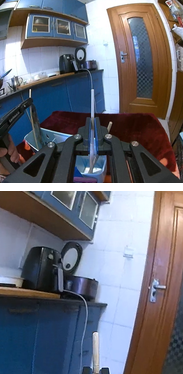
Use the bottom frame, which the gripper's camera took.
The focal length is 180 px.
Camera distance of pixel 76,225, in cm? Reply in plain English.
Pixel 76,225 is at a depth of 129.7 cm.
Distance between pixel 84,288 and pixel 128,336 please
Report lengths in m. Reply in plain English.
Taking depth into account, pixel 84,288 and pixel 128,336 are 0.517 m apart.
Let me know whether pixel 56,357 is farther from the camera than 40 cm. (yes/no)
yes
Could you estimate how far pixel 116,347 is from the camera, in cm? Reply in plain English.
Seen from the camera, pixel 116,347 lies at a depth of 136.4 cm.
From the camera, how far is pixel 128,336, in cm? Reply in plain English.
In this image, the depth of pixel 128,336 is roughly 134.1 cm.
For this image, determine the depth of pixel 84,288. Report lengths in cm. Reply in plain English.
From the viewpoint of this photo, pixel 84,288 is 129.4 cm away.
